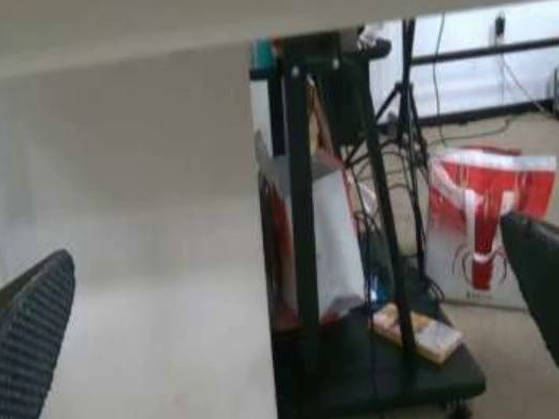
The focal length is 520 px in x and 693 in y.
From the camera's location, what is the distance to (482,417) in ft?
3.56

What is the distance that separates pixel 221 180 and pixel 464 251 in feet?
2.62

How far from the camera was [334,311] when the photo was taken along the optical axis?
1205 mm

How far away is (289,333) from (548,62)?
2.50 meters

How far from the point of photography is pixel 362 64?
3.178ft

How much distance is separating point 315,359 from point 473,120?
235.0 cm

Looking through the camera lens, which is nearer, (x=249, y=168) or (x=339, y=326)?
(x=249, y=168)

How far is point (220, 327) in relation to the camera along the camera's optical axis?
903mm

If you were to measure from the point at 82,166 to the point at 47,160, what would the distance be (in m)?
0.06

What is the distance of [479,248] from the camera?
1.36 meters

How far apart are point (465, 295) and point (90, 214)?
101.4 centimetres

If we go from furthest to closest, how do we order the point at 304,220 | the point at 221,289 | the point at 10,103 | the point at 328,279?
the point at 328,279 > the point at 304,220 > the point at 221,289 > the point at 10,103

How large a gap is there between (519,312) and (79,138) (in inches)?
45.05

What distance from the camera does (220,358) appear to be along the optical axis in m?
0.92

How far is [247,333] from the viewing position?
912 millimetres

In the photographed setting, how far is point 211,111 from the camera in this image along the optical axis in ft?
2.67

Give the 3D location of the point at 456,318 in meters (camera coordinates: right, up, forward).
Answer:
(0.464, -0.215, 1.383)

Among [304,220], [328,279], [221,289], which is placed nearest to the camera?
[221,289]

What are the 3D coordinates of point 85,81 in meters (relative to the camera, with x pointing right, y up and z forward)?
(-0.296, 0.147, 0.774)

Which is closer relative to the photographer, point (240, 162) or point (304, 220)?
point (240, 162)

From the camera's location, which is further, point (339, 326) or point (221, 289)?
point (339, 326)

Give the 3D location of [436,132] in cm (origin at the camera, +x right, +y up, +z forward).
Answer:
(88.7, 32.4, 297.2)

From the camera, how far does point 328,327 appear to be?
1.24m
